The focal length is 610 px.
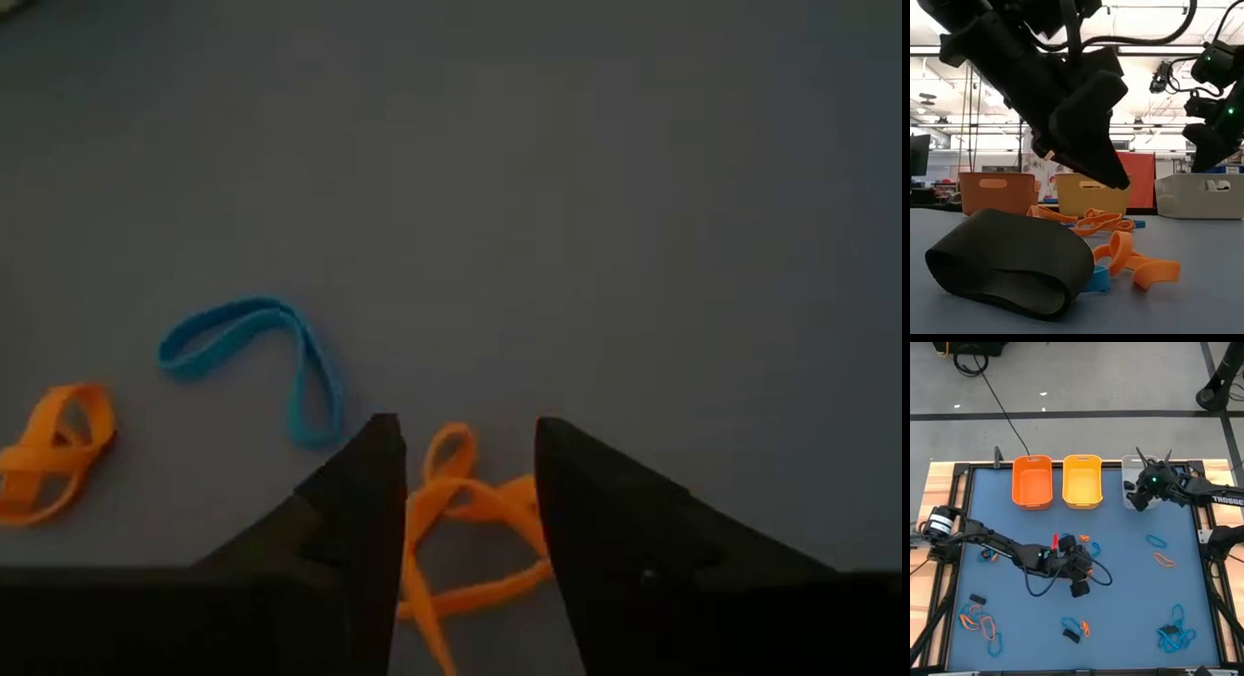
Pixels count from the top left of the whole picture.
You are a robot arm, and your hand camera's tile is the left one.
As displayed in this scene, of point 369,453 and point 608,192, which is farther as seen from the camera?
point 608,192

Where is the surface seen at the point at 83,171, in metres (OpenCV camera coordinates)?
(-0.125, -0.056, 0.199)

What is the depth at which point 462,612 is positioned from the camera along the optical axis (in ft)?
0.446

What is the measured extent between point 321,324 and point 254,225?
43mm

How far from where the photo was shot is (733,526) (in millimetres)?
69

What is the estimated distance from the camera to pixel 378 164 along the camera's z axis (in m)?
0.194

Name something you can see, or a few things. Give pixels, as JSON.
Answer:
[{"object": "blue band", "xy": [283, 314]}, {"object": "orange band", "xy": [461, 517]}]

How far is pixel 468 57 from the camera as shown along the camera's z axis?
213 mm

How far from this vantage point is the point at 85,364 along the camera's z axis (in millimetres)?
167

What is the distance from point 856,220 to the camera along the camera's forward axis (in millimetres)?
177

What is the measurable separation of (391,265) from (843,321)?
122mm

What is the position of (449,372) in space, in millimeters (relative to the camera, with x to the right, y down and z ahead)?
(0, 9, 162)

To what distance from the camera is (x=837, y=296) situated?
0.548 feet

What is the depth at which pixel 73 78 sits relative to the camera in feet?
0.719

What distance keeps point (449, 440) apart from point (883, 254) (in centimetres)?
13.0

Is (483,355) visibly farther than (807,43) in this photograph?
No

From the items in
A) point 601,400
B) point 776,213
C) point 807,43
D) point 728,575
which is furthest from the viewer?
point 807,43

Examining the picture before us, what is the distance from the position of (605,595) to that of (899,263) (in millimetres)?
147
